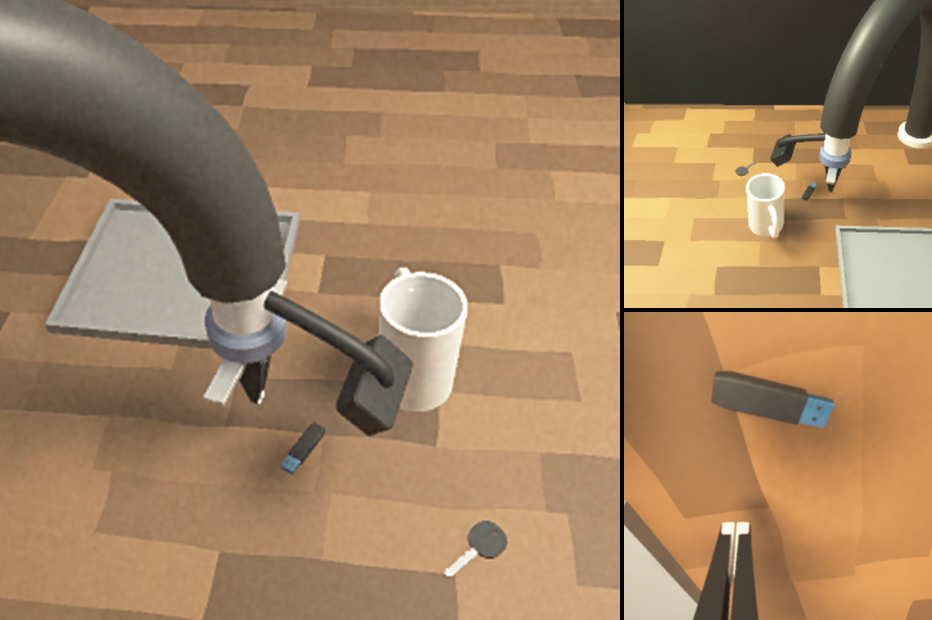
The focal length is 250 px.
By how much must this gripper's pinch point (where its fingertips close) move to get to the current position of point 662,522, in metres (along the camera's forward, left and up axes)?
(0.051, 0.058, -0.010)

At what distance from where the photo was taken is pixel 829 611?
0.267 m

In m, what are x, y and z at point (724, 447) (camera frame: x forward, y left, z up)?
(0.123, 0.026, 0.009)

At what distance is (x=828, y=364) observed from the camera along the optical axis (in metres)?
0.100

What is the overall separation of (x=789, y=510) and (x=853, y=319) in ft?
0.345

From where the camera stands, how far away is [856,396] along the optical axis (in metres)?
0.109

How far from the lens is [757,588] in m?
0.227

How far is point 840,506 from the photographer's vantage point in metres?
0.156

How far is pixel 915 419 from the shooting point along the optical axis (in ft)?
0.389

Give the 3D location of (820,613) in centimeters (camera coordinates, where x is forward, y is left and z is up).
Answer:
(27.1, -4.5, -15.7)

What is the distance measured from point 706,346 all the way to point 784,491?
0.278 feet

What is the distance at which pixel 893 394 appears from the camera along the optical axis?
0.360ft

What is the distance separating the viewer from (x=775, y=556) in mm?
193

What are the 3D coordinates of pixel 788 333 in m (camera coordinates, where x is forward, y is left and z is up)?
(0.092, -0.004, 0.048)

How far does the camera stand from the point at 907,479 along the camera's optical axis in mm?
143

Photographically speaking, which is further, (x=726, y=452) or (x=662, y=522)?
(x=662, y=522)

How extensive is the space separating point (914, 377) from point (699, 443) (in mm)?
98

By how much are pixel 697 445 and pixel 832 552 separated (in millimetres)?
129

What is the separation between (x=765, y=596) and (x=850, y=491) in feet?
0.496

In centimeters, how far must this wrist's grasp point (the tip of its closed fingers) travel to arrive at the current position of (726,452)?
3.8

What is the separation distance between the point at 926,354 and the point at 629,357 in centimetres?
11.4
